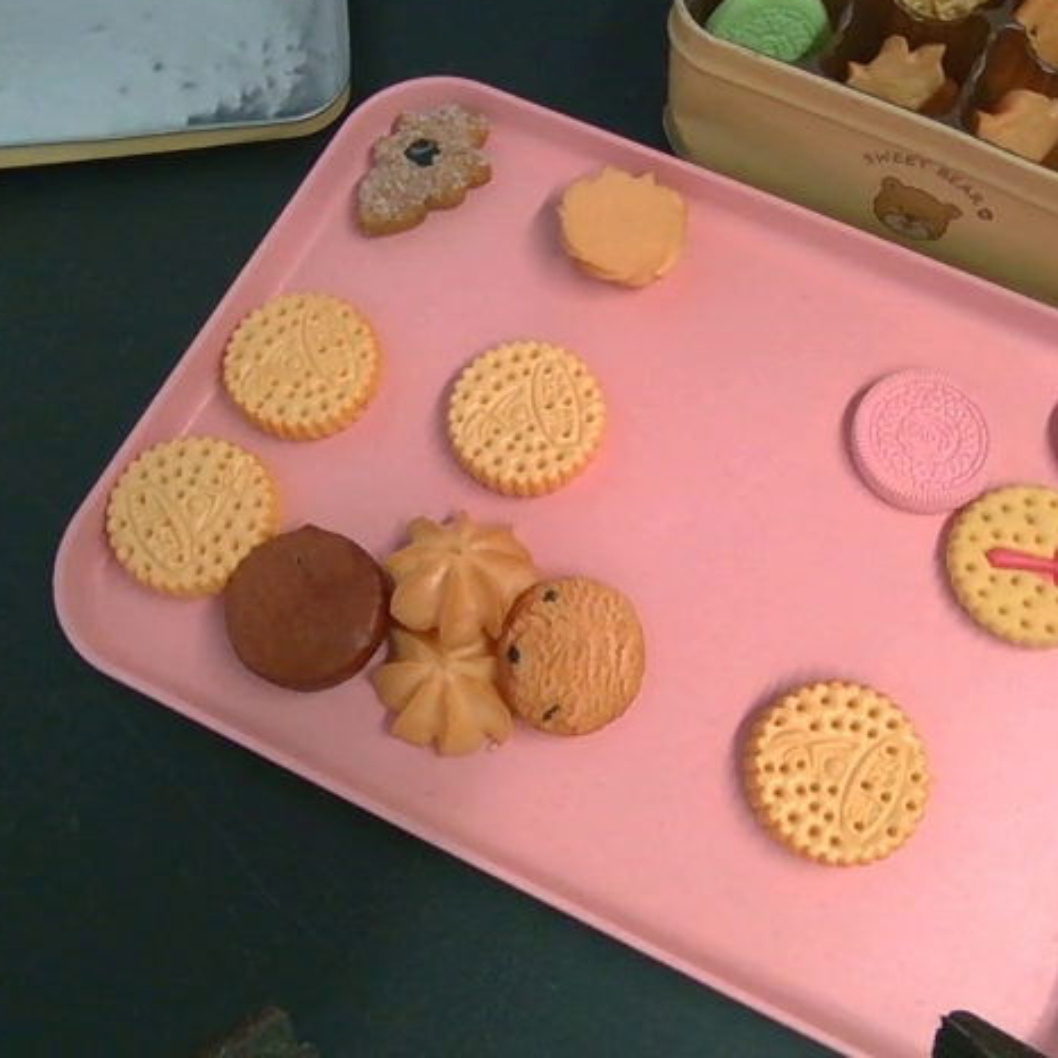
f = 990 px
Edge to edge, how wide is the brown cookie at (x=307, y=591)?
43 millimetres, roughly.
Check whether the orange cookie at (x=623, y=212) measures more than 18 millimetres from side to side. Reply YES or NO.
YES
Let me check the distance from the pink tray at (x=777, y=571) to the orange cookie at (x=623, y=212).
About 122 millimetres apart.
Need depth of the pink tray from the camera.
I'd say 287 millimetres.
